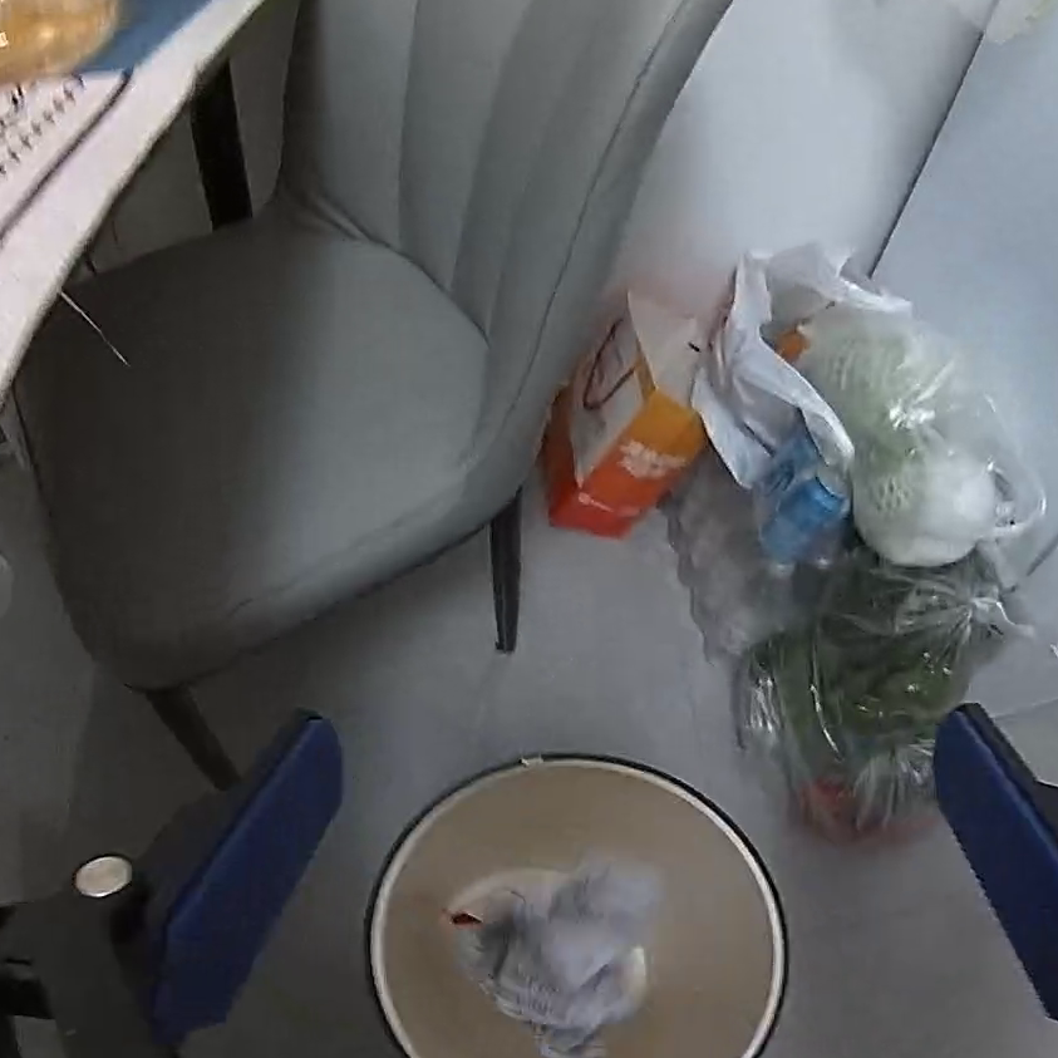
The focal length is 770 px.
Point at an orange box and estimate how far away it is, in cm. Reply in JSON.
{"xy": [623, 438], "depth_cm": 94.5}
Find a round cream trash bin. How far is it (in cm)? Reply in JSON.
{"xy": [707, 1015], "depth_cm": 43.3}
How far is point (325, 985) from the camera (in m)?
0.657
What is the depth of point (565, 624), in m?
0.998
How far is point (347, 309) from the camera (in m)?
0.632
